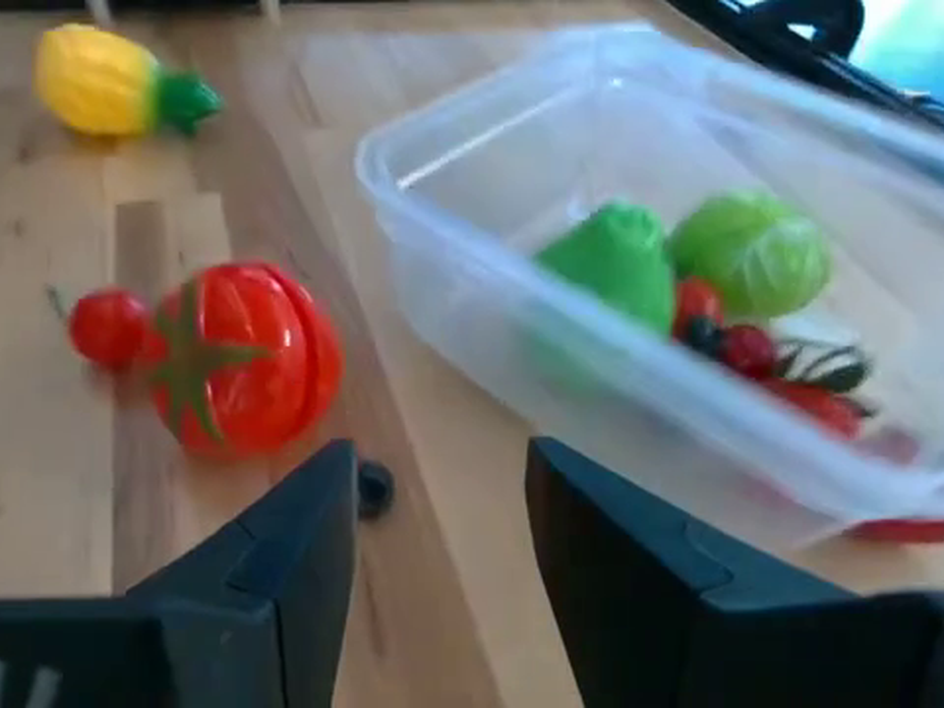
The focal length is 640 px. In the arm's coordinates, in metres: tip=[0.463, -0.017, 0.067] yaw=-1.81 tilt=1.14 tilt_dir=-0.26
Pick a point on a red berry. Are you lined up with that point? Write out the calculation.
Red berry: at (746, 351)
Going straight down, the gripper lands at: (414, 630)
Gap right in the picture ≈ 0.106 m
Gap up in the picture ≈ 0.080 m
Picture right, in the arm's axes = (cos(yaw), sin(yaw)) = (cos(-1.81), sin(-1.81)) = (-0.237, -0.972)
Picture up, in the arm's axes = (-sin(yaw), cos(yaw)) = (0.972, -0.237)
Move = gap right * picture right + gap up * picture up = 0.106 * (-0.237, -0.972) + 0.080 * (0.972, -0.237) = (0.053, -0.122) m
Goal = tip + move = (0.463, -0.017) + (0.053, -0.122) = (0.516, -0.139) m
Distance to move = sqrt(0.053^2 + (-0.122)^2) = 0.133 m
Lined up (within 0.02 m)? 0.133 >= 0.02, so no
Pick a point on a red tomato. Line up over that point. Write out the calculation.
Red tomato: at (244, 354)
Going straight down, the gripper lands at: (414, 630)
Gap right in the picture ≈ -0.045 m
Gap up in the picture ≈ 0.048 m
Picture right, in the arm's axes = (cos(yaw), sin(yaw)) = (cos(-1.81), sin(-1.81)) = (-0.237, -0.972)
Picture up, in the arm's axes = (-sin(yaw), cos(yaw)) = (0.972, -0.237)
Move = gap right * picture right + gap up * picture up = -0.045 * (-0.237, -0.972) + 0.048 * (0.972, -0.237) = (0.057, 0.032) m
Goal = tip + move = (0.463, -0.017) + (0.057, 0.032) = (0.520, 0.015) m
Distance to move = sqrt(0.057^2 + 0.032^2) = 0.065 m
Lined up already (within 0.02 m)? 0.065 >= 0.02, so no
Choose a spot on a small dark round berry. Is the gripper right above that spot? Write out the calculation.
Small dark round berry: at (374, 480)
Going straight down, the gripper lands at: (414, 630)
Gap right in the picture ≈ -0.011 m
Gap up in the picture ≈ 0.036 m
Picture right, in the arm's axes = (cos(yaw), sin(yaw)) = (cos(-1.81), sin(-1.81)) = (-0.237, -0.972)
Picture up, in the arm's axes = (-sin(yaw), cos(yaw)) = (0.972, -0.237)
Move = gap right * picture right + gap up * picture up = -0.011 * (-0.237, -0.972) + 0.036 * (0.972, -0.237) = (0.038, 0.002) m
Goal = tip + move = (0.463, -0.017) + (0.038, 0.002) = (0.501, -0.015) m
Distance to move = sqrt(0.038^2 + 0.002^2) = 0.038 m
Lined up (within 0.02 m)? 0.038 >= 0.02, so no
